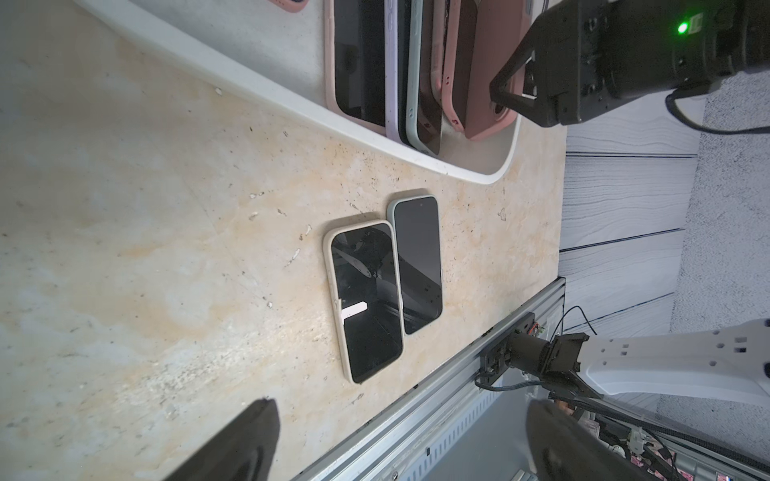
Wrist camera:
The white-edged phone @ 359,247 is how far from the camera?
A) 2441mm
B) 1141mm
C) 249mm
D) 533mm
C
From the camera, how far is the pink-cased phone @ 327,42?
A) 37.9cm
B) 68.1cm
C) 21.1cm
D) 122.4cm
C
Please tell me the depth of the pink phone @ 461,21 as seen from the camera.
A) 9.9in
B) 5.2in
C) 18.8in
A
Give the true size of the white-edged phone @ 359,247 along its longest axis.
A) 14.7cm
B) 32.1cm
A
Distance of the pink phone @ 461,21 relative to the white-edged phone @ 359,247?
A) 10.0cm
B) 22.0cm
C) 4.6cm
B
